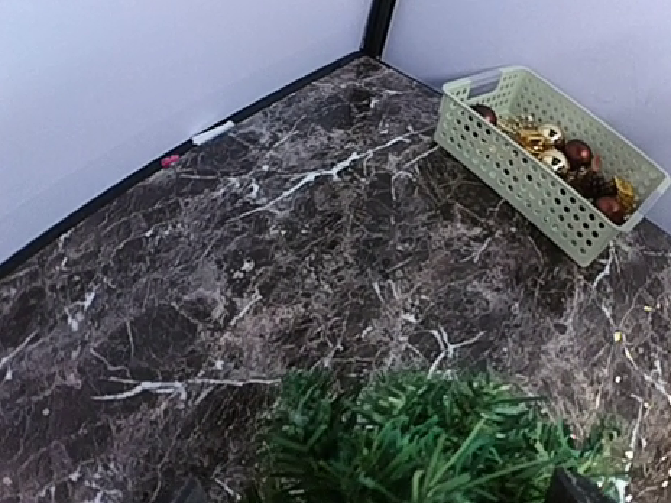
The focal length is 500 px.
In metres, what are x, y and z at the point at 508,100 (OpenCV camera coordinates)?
(0.270, -0.238, 0.724)

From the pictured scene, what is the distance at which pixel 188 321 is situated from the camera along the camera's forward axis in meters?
0.430

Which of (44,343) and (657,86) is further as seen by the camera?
(657,86)

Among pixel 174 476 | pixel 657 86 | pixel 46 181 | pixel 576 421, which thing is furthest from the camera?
pixel 657 86

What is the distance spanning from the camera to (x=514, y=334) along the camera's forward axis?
0.474m

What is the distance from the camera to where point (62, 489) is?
0.315 m

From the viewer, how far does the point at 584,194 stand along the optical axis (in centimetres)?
61.8

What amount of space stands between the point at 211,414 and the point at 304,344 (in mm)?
103

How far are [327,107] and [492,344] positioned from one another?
39.3 cm

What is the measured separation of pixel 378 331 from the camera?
45.5cm

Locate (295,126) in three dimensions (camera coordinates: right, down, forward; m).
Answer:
(-0.053, -0.162, 0.632)

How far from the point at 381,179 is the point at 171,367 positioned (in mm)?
328

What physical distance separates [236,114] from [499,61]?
423 mm

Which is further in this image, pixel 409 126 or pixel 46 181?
pixel 409 126

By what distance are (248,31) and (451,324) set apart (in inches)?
17.01

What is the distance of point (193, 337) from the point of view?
1.381ft

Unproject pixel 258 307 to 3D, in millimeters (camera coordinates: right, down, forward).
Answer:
(-71, 51, 451)

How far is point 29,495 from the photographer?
30.5 cm

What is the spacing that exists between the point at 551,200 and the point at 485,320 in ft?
0.574

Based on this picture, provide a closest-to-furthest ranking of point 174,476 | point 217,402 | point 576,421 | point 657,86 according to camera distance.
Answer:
point 174,476 < point 217,402 < point 576,421 < point 657,86

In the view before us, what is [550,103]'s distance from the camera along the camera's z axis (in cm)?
68.6

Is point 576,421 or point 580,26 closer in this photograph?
point 576,421

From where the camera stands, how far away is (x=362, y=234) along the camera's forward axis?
0.528 metres
